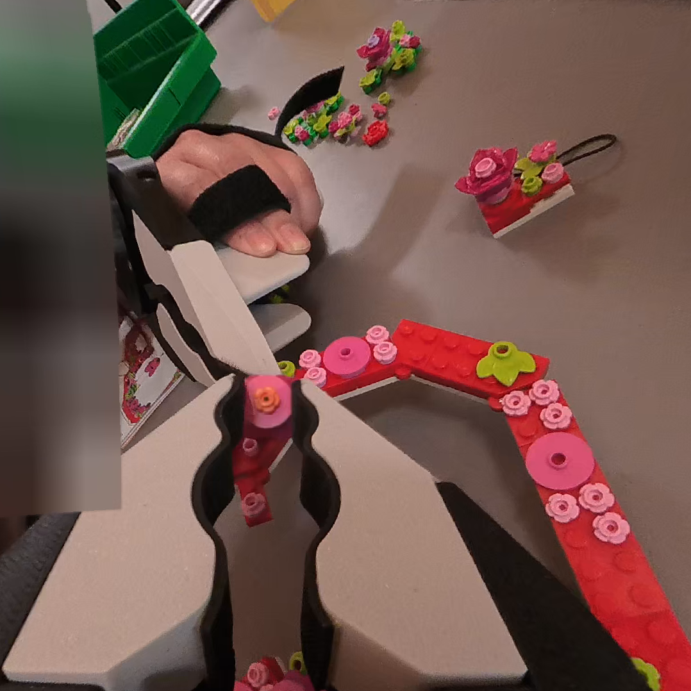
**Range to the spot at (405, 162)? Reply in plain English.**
The camera is separated from the spot at (405, 162) by 0.318m.

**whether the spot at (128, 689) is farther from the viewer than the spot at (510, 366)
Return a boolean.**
False

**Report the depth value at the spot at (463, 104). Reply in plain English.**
The depth of the spot at (463, 104) is 0.317m.

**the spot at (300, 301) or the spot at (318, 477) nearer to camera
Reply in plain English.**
The spot at (300, 301) and the spot at (318, 477) differ in depth, and the closer of them is the spot at (318, 477).

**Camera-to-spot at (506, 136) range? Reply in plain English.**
The spot at (506, 136) has a depth from the camera of 0.281m.

